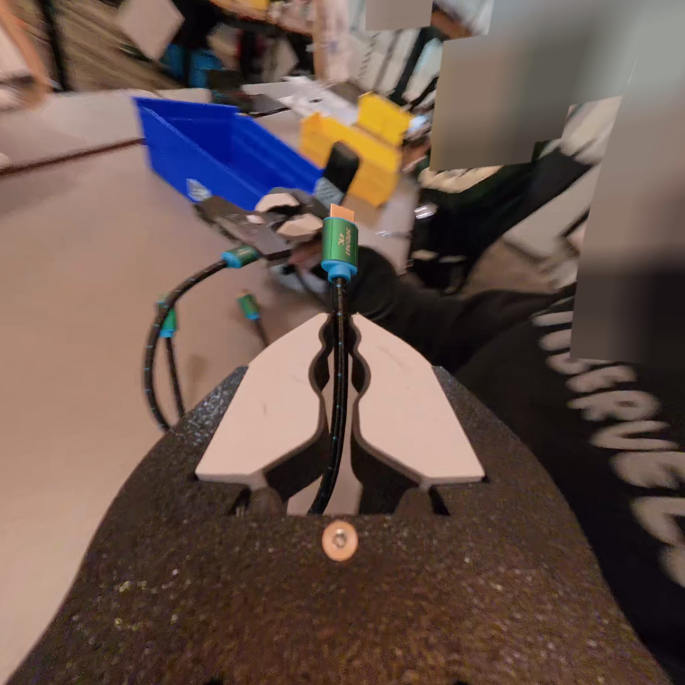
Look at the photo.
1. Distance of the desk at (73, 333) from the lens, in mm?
Roughly 298 mm from the viewpoint.
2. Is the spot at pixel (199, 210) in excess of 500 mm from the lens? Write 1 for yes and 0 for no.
0
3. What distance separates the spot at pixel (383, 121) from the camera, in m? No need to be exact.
Its depth is about 1.40 m.
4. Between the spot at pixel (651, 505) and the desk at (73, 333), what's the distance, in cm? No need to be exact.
The distance is about 52 cm.
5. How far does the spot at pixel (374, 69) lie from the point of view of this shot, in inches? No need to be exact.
Approximately 172 in.
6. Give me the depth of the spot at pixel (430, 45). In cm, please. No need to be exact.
It's 428 cm away.
